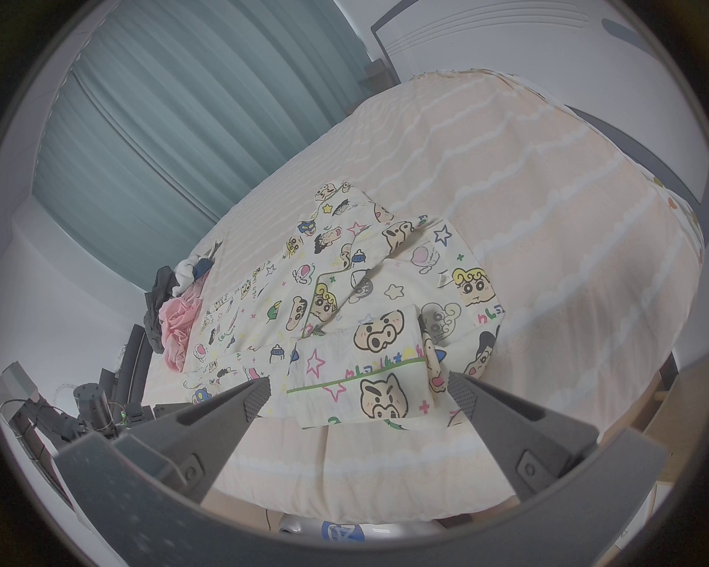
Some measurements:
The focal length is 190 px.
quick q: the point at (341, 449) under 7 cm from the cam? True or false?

False

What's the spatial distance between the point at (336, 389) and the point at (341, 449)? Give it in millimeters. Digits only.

71

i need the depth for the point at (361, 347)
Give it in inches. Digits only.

6.4

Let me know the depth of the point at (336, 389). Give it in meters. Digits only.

0.159

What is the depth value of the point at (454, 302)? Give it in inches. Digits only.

6.8

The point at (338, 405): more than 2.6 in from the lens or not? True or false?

True

